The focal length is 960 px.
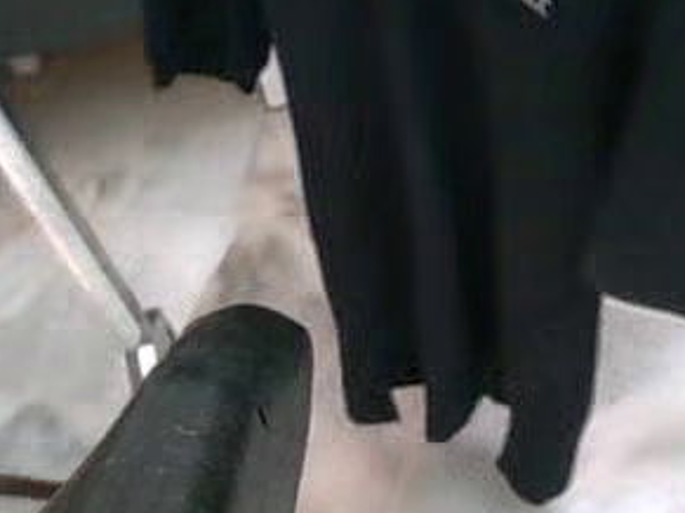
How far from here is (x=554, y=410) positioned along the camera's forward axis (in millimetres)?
642

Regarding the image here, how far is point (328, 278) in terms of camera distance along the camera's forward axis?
2.241ft

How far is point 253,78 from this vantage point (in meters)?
0.686

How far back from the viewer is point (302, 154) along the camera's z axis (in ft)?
2.050

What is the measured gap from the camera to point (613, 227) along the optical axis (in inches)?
17.28

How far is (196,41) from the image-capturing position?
0.673 meters

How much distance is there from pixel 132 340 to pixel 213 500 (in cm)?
58.0

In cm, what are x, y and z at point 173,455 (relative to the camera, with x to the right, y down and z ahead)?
(-1.2, 1.4, 6.8)

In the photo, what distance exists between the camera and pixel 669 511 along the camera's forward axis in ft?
2.698

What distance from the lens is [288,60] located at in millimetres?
573

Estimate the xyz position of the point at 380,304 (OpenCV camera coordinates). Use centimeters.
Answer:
(2.7, 3.5, 67.4)

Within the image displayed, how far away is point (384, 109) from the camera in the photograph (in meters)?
0.548

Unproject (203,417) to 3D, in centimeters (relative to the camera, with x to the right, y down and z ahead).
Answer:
(-1.0, 1.2, 7.3)
